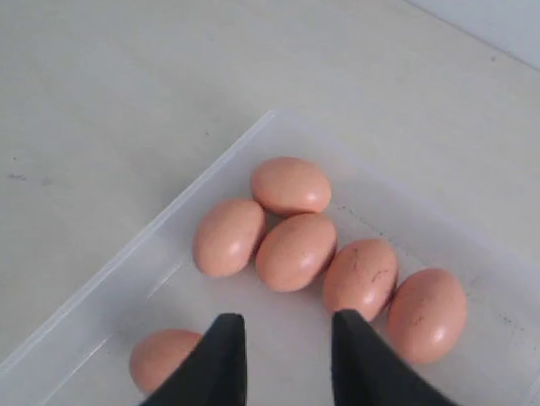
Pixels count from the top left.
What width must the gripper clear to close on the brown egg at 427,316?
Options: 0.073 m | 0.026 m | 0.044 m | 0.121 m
0.044 m
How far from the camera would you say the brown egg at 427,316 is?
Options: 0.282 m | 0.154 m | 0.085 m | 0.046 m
0.282 m
